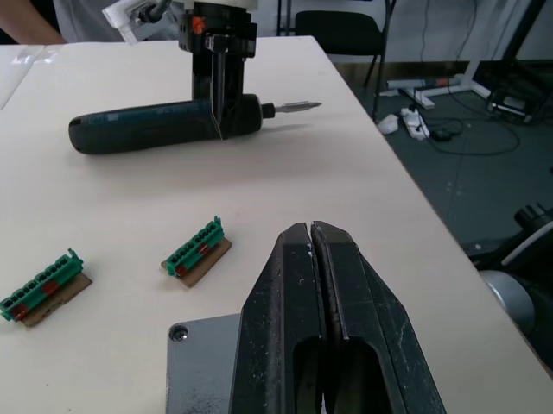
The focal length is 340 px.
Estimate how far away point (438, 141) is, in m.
1.47
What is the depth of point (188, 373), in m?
0.12
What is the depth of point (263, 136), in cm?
31.6
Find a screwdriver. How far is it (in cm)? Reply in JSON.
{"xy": [136, 128], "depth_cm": 28.5}
